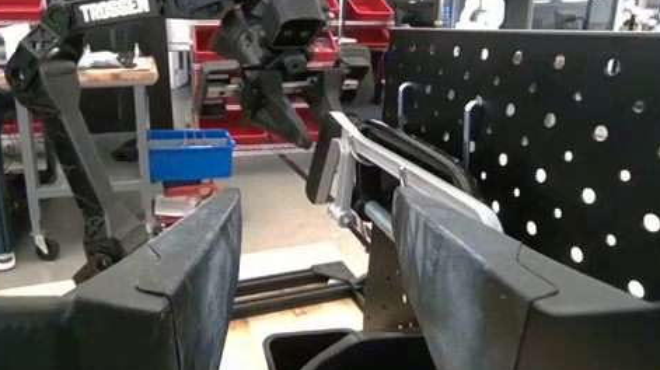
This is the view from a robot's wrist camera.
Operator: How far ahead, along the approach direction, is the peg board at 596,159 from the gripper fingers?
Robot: Roughly 7.7 cm
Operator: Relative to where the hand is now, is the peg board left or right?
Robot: Right
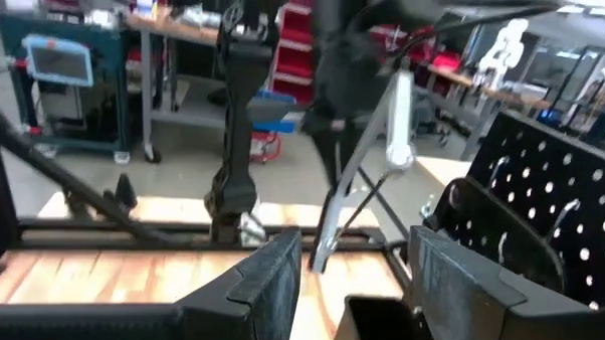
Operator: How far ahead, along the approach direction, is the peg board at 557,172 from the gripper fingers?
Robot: Roughly 15.1 cm
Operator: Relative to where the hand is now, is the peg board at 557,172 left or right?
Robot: Right
